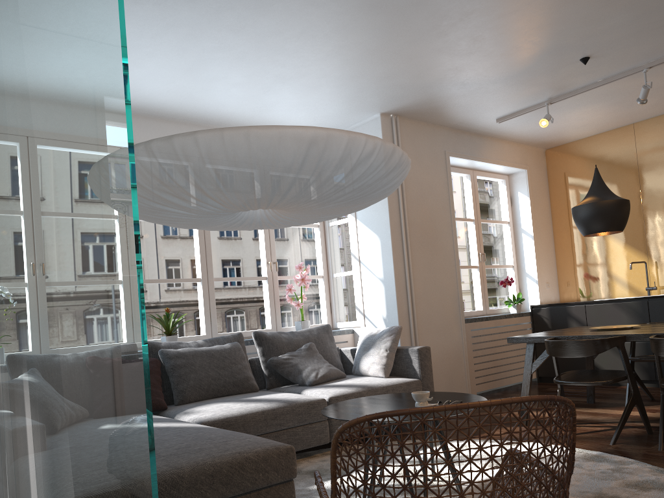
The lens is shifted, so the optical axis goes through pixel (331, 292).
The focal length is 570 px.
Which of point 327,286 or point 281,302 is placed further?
point 281,302

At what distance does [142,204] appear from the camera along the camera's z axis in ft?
7.88

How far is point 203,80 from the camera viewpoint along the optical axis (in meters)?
4.28

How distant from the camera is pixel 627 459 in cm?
324

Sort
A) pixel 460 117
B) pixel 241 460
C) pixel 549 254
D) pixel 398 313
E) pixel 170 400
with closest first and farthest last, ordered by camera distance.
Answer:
pixel 241 460, pixel 170 400, pixel 398 313, pixel 460 117, pixel 549 254

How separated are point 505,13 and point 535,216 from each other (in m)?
3.56

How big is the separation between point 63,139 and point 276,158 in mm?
1059

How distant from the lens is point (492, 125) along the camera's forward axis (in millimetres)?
5956

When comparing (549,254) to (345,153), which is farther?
(549,254)

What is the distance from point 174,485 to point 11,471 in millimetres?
677

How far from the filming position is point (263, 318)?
53718 mm

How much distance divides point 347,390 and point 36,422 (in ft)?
9.51

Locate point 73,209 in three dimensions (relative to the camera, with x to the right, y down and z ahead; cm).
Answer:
(-47, -15, 105)

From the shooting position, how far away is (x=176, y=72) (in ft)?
13.5

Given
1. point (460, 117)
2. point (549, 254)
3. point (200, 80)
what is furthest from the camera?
point (549, 254)

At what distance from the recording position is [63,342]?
1143 millimetres

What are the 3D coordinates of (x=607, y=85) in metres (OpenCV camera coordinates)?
(2.45, -1.83, 5.09)

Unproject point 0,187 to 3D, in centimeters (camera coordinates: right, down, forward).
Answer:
(-91, -29, 158)

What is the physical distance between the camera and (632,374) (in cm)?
375

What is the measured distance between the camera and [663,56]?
454 centimetres

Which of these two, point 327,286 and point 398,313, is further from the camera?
point 327,286

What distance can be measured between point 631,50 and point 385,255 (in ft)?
8.30

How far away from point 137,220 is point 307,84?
4.00 m
